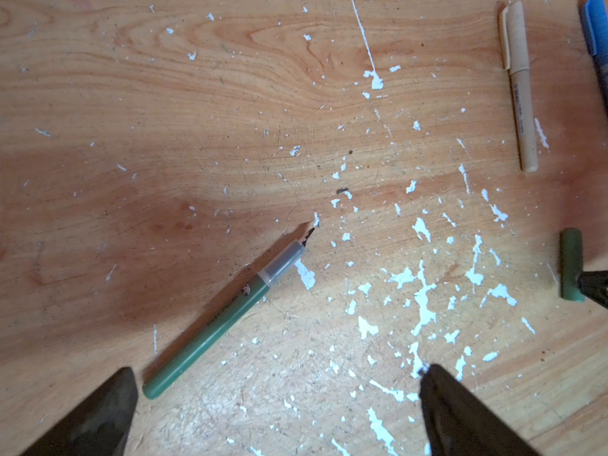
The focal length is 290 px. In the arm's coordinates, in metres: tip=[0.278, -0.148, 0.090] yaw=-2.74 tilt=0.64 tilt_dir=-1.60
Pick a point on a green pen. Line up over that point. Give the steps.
Green pen: pixel (227, 313)
Going straight down, the gripper lands at: (235, 328)
Gap right in the picture ≈ -0.005 m
Gap up in the picture ≈ 0.009 m
Picture right, in the arm's axes = (cos(yaw), sin(yaw)) = (cos(-2.74), sin(-2.74)) = (-0.920, -0.391)
Picture up, in the arm's axes = (-sin(yaw), cos(yaw)) = (0.391, -0.920)
Move = gap right × picture right + gap up × picture up = -0.005 × (-0.920, -0.391) + 0.009 × (0.391, -0.920) = (0.008, -0.006) m
Target = tip + move = (0.278, -0.148) + (0.008, -0.006) = (0.286, -0.154) m
Length of the move = √(0.008² + (-0.006)²) = 0.010 m
Already lined up (within 0.02 m)? 0.010 < 0.02, so yes
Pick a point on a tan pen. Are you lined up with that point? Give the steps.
Tan pen: pixel (518, 86)
Going straight down, the gripper lands at: (235, 328)
Gap right in the picture ≈ 0.241 m
Gap up in the picture ≈ 0.169 m
Picture right, in the arm's axes = (cos(yaw), sin(yaw)) = (cos(-2.74), sin(-2.74)) = (-0.920, -0.391)
Picture up, in the arm's axes = (-sin(yaw), cos(yaw)) = (0.391, -0.920)
Move = gap right × picture right + gap up × picture up = 0.241 × (-0.920, -0.391) + 0.169 × (0.391, -0.920) = (-0.156, -0.250) m
Target = tip + move = (0.278, -0.148) + (-0.156, -0.250) = (0.122, -0.398) m
Length of the move = √((-0.156)² + (-0.250)²) = 0.295 m
Lined up (within 0.02 m)? 0.295 ≥ 0.02, so no
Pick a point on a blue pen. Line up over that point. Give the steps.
Blue pen: pixel (605, 67)
Going straight down, the gripper lands at: (235, 328)
Gap right in the picture ≈ 0.364 m
Gap up in the picture ≈ 0.206 m
Picture right, in the arm's axes = (cos(yaw), sin(yaw)) = (cos(-2.74), sin(-2.74)) = (-0.920, -0.391)
Picture up, in the arm's axes = (-sin(yaw), cos(yaw)) = (0.391, -0.920)
Move = gap right × picture right + gap up × picture up = 0.364 × (-0.920, -0.391) + 0.206 × (0.391, -0.920) = (-0.254, -0.332) m
Target = tip + move = (0.278, -0.148) + (-0.254, -0.332) = (0.024, -0.480) m
Length of the move = √((-0.254)² + (-0.332)²) = 0.418 m
Already lined up (within 0.02 m)? 0.418 ≥ 0.02, so no
